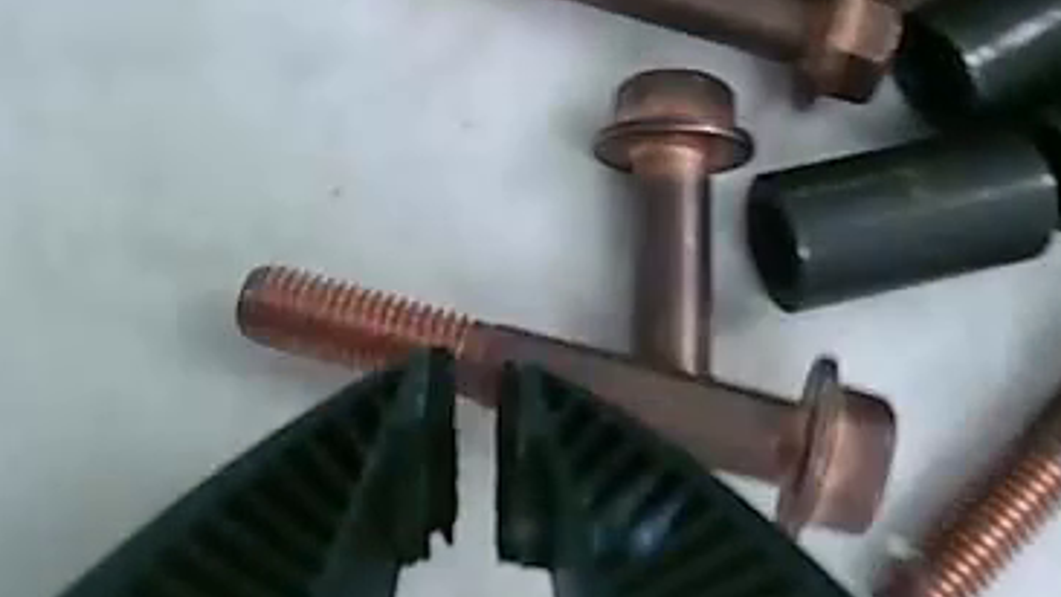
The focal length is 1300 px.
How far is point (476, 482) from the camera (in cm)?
16.9
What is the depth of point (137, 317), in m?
0.172
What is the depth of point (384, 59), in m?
0.188
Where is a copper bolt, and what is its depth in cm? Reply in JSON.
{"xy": [821, 444], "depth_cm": 15.8}
